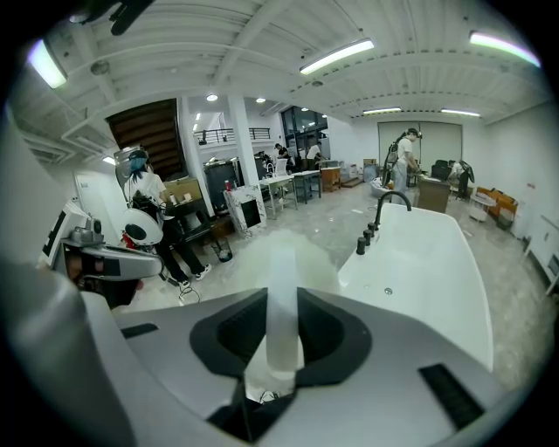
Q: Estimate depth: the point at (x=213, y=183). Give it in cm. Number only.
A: 231
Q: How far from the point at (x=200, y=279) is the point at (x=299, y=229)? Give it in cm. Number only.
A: 162
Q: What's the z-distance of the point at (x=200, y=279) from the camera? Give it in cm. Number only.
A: 140
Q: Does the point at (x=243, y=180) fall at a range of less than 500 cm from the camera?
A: Yes
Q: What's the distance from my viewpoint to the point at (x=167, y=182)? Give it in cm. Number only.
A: 196
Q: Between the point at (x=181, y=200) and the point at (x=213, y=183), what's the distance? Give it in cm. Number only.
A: 74
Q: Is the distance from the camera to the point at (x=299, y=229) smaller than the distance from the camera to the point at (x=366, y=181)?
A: Yes
